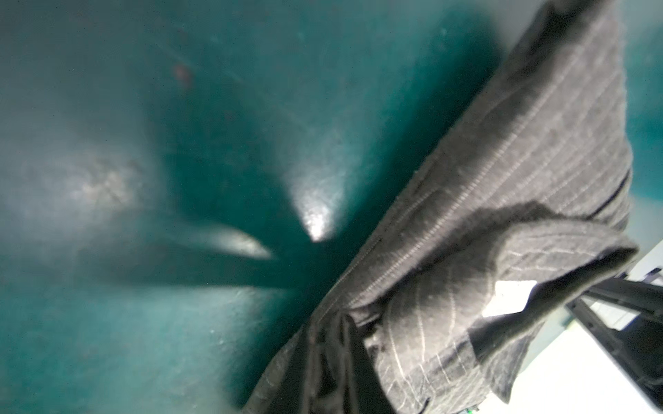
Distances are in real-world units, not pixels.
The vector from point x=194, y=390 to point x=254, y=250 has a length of 3.2 in.
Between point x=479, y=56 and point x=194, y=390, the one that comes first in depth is point x=479, y=56.
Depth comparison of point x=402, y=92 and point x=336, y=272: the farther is point x=336, y=272.
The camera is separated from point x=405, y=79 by 2.9 in.
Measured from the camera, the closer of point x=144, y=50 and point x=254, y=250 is point x=144, y=50.
